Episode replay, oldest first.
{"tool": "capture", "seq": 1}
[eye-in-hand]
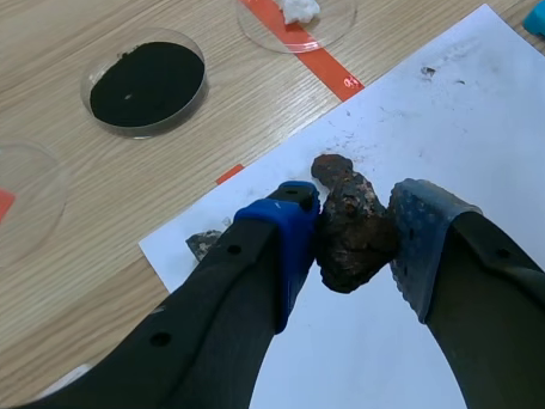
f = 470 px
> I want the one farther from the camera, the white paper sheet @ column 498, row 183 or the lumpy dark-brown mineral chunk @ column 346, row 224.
The white paper sheet.
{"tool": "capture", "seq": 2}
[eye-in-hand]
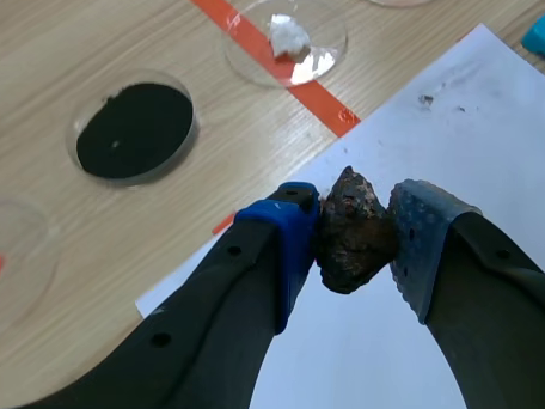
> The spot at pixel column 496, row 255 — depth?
Approximately 9.8 cm.
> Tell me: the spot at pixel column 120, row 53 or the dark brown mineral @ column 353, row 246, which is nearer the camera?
The dark brown mineral @ column 353, row 246.
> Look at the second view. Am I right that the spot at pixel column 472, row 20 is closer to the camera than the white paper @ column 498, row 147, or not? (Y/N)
N.
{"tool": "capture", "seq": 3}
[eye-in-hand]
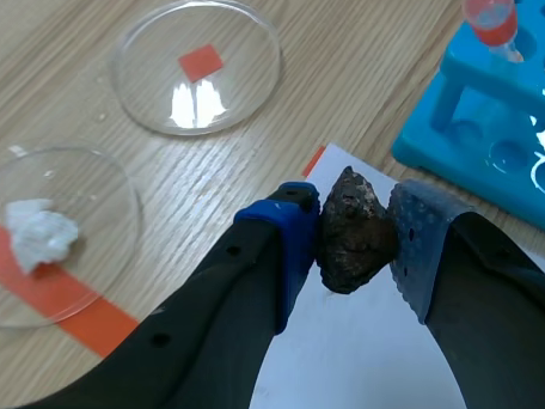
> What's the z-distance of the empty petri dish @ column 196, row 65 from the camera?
Approximately 26.1 cm.
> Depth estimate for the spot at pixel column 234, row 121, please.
Approximately 24.4 cm.
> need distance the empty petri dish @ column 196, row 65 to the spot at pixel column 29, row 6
Approximately 11.7 cm.
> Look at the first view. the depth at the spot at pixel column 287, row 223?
Approximately 11.9 cm.
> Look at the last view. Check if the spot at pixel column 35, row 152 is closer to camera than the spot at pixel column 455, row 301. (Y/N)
N.
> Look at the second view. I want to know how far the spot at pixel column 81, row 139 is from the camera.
Approximately 33.5 cm.
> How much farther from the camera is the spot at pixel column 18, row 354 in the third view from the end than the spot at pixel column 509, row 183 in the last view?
7.2 cm.
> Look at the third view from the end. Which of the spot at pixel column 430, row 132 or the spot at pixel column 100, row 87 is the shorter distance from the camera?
The spot at pixel column 430, row 132.
